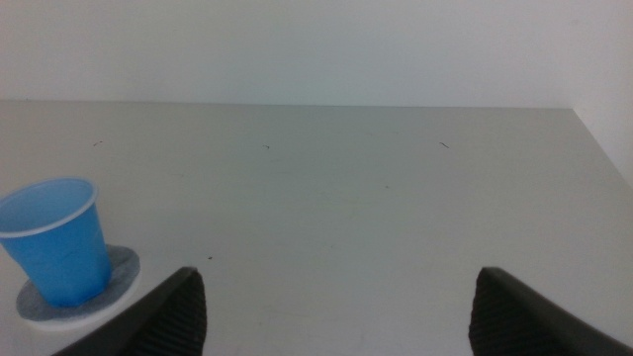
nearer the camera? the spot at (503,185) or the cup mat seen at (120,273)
the cup mat seen at (120,273)

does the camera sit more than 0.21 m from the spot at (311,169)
yes

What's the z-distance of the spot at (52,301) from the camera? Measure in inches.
12.5 in

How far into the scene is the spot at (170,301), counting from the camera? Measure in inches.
3.7 in

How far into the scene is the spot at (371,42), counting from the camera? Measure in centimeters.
59.7 cm

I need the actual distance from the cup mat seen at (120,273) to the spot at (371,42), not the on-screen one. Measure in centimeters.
42.0 cm

